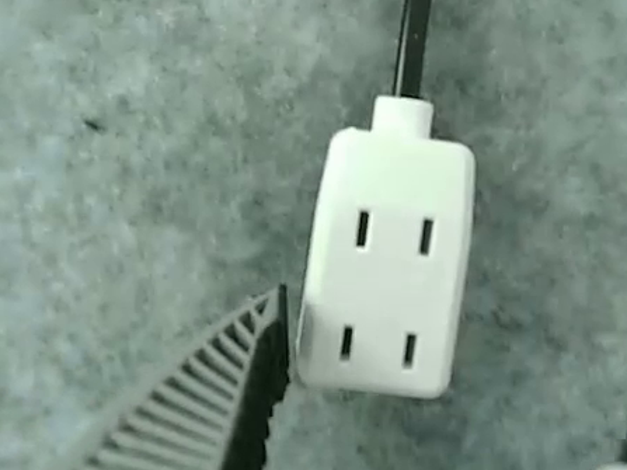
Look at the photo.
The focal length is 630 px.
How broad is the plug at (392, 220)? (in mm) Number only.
30
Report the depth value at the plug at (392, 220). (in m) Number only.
0.119
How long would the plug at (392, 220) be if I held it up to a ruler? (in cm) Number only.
5.7
